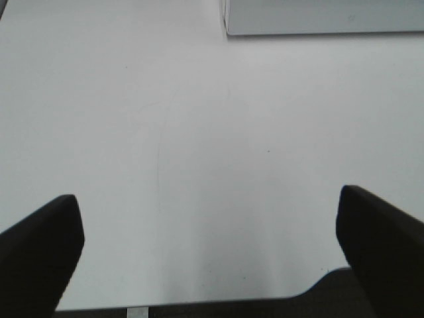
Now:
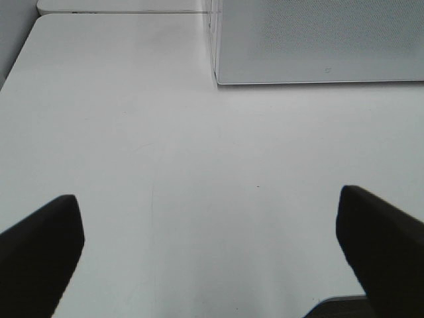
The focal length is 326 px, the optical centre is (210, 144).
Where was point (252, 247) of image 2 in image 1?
[260, 215]
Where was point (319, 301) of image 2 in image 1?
[328, 271]
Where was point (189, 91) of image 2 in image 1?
[195, 42]
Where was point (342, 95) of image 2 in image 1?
[365, 47]
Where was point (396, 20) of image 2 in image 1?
out of view
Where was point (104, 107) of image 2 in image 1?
[103, 60]
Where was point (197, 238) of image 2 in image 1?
[203, 204]
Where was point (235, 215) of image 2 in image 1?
[243, 181]
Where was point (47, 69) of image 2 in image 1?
[40, 15]
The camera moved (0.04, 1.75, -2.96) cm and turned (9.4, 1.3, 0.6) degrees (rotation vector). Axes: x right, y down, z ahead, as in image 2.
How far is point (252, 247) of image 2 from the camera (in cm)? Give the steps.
In image 1: (260, 215)
Lens distortion: small
Without the rotation = (260, 215) rotated by (-9.4, -1.3, -0.6) degrees = (256, 273)
Disparity in y = 273 − 247 = 26 px
Pixels from centre = 273 − 144 = 129 px
Depth = (focal length × move down − pixels from centre × move ahead) ÷ disparity = (326 × 1.75 − 129 × (-2.96)) ÷ 26 = (570.5 − (-381.84)) ÷ 26 = 952.34 ÷ 26 = 36.6 cm
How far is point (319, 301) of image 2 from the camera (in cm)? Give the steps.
In image 1: (328, 271)
Lens distortion: small
Without the rotation = (328, 271) rotated by (-9.4, -1.3, -0.6) degrees = (331, 335)
Disparity in y = 335 − 301 = 34 px
Pixels from centre = 335 − 144 = 191 px
Depth = (focal length × move down − pixels from centre × move ahead) ÷ disparity = (326 × 1.75 − 191 × (-2.96)) ÷ 34 = (570.5 − (-565.36)) ÷ 34 = 1135.86 ÷ 34 = 33.4 cm
